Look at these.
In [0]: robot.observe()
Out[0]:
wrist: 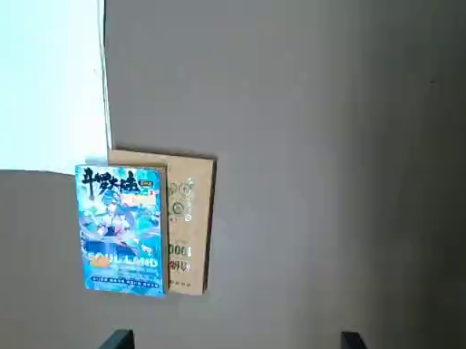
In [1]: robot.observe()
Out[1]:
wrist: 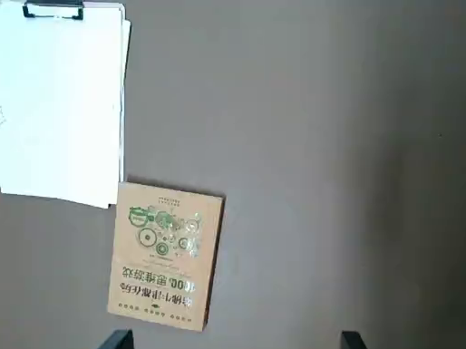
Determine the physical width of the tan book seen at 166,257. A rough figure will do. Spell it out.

seventeen centimetres

